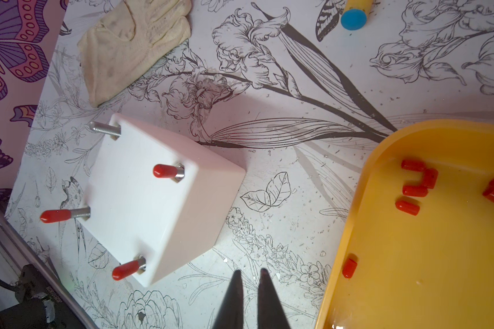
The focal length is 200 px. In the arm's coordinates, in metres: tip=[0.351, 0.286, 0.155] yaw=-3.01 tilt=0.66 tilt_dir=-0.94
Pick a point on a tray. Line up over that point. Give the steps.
Tray: pixel (457, 127)
Going straight down, the gripper lands at: (292, 230)
Error right in the image ≈ 0.122 m
Error up in the image ≈ 0.083 m
Image right, in the arm's axes = (cos(yaw), sin(yaw)) = (cos(-3.01), sin(-3.01)) = (-0.991, -0.131)
Image up, in the arm's axes = (-sin(yaw), cos(yaw)) = (0.131, -0.991)
Move = error right * image right + error up * image up = 0.122 * (-0.991, -0.131) + 0.083 * (0.131, -0.991) = (-0.110, -0.098) m
Goal = tip + move = (0.351, 0.286) + (-0.110, -0.098) = (0.241, 0.188) m
Distance to move = sqrt((-0.110)^2 + (-0.098)^2) = 0.147 m
Already lined up (within 0.02 m)? 0.147 >= 0.02, so no
